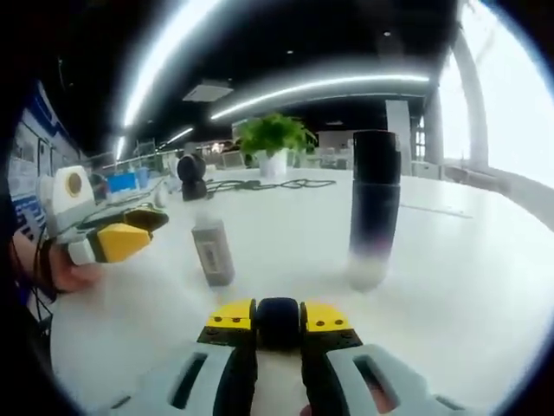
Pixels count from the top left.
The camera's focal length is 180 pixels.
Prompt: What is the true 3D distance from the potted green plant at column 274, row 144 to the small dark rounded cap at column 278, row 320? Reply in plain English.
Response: A straight line from the potted green plant at column 274, row 144 to the small dark rounded cap at column 278, row 320 would be 75.2 cm long.

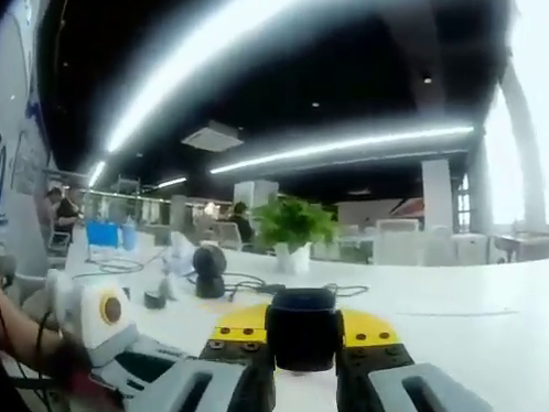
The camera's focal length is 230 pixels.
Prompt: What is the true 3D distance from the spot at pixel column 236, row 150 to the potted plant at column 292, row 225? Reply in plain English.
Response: A straight line from the spot at pixel column 236, row 150 to the potted plant at column 292, row 225 would be 395.9 cm long.

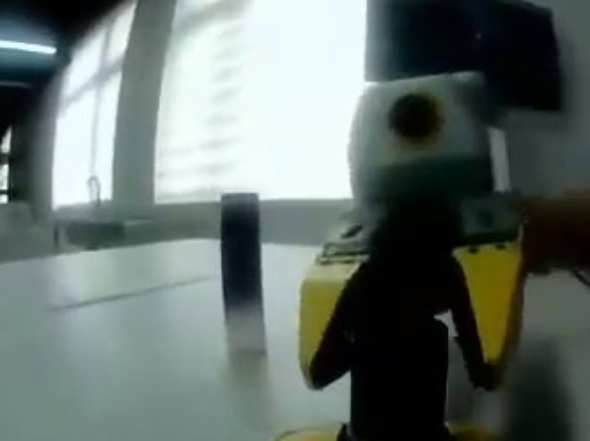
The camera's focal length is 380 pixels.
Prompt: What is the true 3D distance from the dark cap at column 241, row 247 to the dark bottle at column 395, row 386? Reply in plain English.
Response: A straight line from the dark cap at column 241, row 247 to the dark bottle at column 395, row 386 would be 20.0 cm long.

